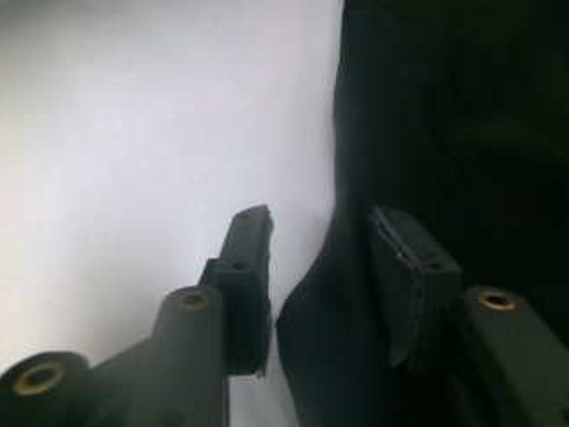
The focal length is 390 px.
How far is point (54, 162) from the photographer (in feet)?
0.526

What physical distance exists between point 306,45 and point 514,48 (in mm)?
98

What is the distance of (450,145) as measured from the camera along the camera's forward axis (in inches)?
6.31

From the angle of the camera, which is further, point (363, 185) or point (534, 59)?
point (534, 59)

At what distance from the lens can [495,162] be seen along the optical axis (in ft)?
0.488

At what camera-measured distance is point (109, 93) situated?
0.178m

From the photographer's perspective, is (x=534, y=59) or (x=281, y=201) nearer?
(x=281, y=201)

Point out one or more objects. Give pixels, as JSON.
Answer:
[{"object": "black cloth", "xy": [512, 134]}]

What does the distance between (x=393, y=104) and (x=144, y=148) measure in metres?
0.108

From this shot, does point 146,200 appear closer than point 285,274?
No

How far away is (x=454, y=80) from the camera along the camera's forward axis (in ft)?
0.574

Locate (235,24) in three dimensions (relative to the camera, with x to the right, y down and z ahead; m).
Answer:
(-0.025, -0.096, 0.194)

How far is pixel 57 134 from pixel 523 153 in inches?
7.58

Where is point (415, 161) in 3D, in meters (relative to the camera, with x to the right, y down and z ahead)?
(0.052, -0.021, 0.153)

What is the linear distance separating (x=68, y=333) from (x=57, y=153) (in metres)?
0.079

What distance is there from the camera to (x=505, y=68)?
176 millimetres

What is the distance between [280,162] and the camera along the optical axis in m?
0.149

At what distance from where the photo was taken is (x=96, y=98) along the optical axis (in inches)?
6.99
